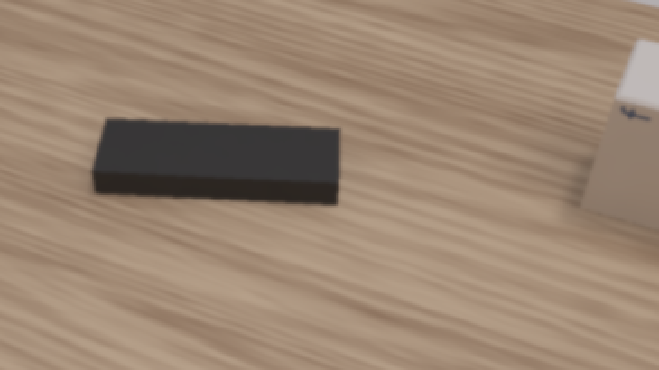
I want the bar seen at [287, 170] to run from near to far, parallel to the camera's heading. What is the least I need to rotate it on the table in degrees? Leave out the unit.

88

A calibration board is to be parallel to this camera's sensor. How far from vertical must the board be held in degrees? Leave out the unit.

41

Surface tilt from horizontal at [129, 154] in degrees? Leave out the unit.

0

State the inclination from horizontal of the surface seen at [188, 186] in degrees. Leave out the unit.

90

